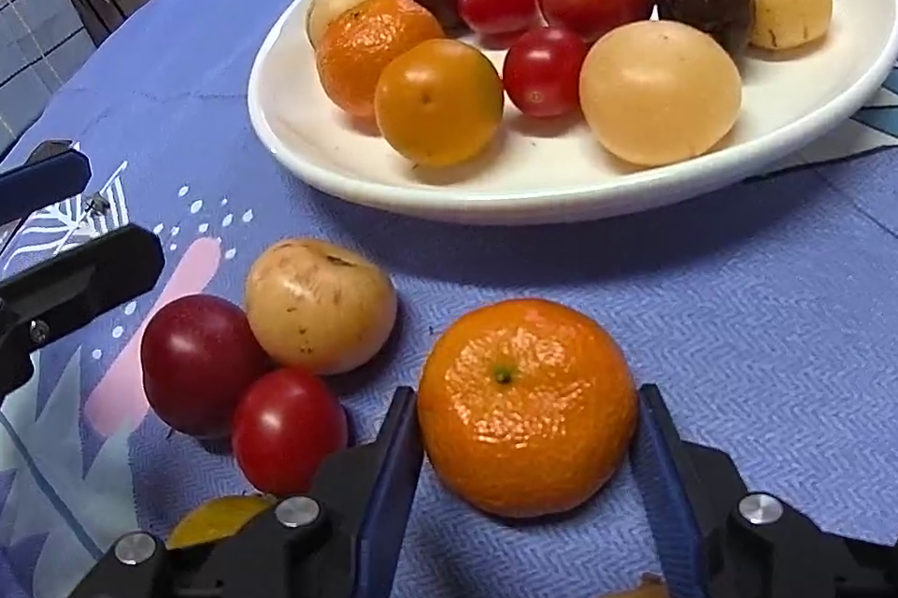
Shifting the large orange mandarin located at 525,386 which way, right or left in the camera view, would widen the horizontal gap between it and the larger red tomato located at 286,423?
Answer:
Right
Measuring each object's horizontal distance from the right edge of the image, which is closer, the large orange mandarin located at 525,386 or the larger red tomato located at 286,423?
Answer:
The large orange mandarin
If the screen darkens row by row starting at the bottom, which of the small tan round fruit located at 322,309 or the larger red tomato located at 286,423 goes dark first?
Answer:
The larger red tomato
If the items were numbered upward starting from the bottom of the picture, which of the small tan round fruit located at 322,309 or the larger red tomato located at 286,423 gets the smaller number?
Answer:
The larger red tomato
